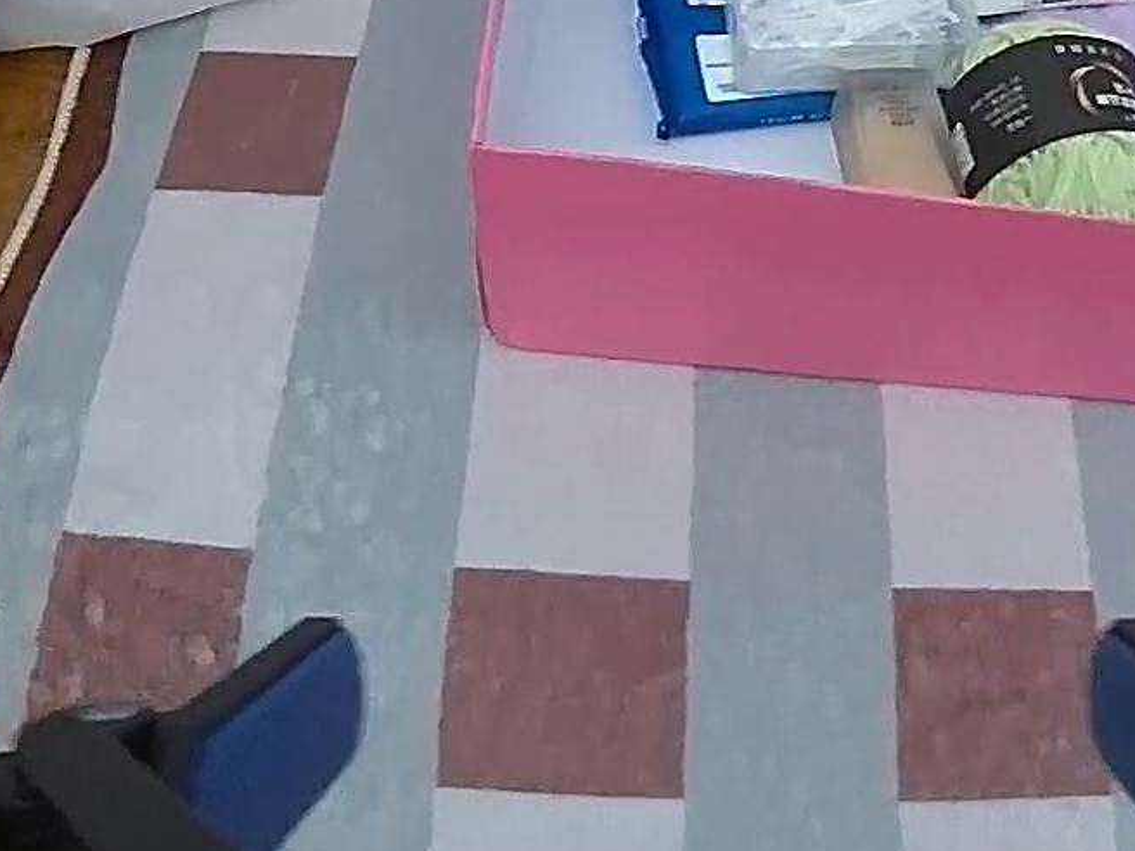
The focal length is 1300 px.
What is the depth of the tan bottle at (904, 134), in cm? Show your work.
Actual size: about 4.0 cm
Opposite edges: (835, 150), (945, 126)
Apparent size = sqrt((945 - 835)^2 + (150 - 126)^2) = 113 px
Distance = focal length * actual size / apparent size = 1300 * 4.0 / 113 = 46.0 cm
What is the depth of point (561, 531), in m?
0.395
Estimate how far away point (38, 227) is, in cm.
42.7
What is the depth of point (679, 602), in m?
0.387
